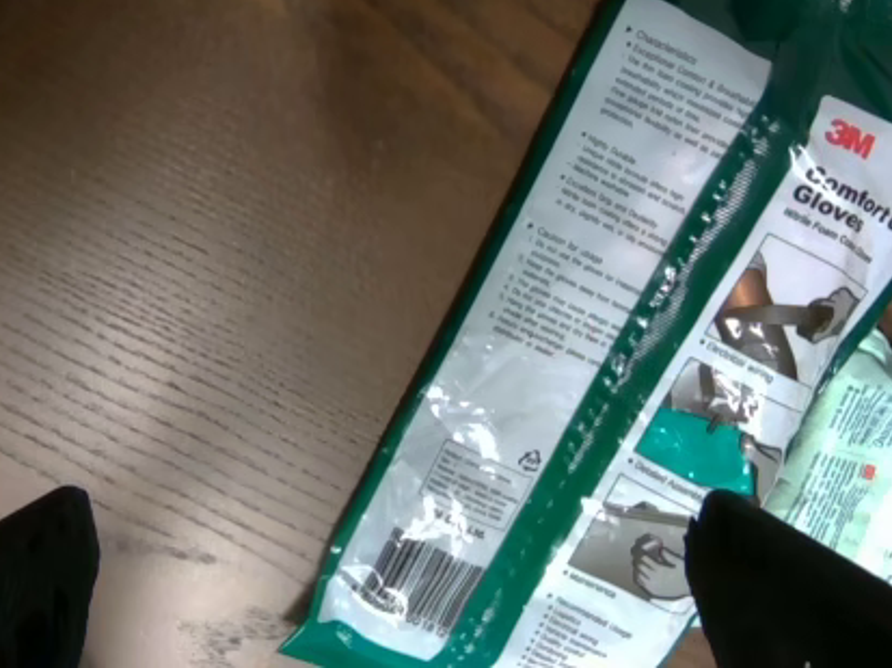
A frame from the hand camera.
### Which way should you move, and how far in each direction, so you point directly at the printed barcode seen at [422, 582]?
right by 13 millimetres / down by 136 millimetres

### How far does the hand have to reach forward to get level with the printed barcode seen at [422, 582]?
107 millimetres

